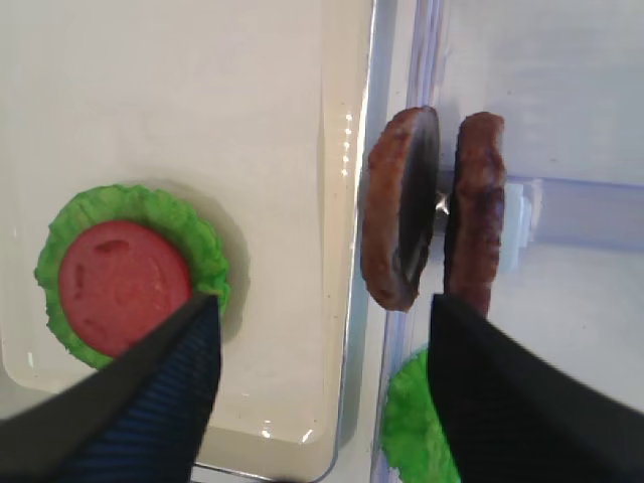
<question>Say the depth of the spot at pixel 354,230. Give it in inches.</question>
<answer>Roughly 11 inches.</answer>
<question>Work out how far the spot at pixel 320,207 is from the camera's viewpoint. Give it in inches.</question>
<answer>Depth: 11 inches.</answer>
<question>If I'm looking through this camera, how far away is the spot at pixel 550,230 in inches?</question>
<answer>About 10 inches.</answer>
<question>Between the spot at pixel 408,201 and the spot at pixel 184,210, which is nearer the lens?</question>
<answer>That would be the spot at pixel 408,201.</answer>
<question>Tell me the distance from the viewpoint to the spot at pixel 170,379. Give it in inches.</question>
<answer>It's 3 inches away.</answer>
<question>distance camera the spot at pixel 541,386
Give it in inches.</question>
<answer>3 inches.</answer>
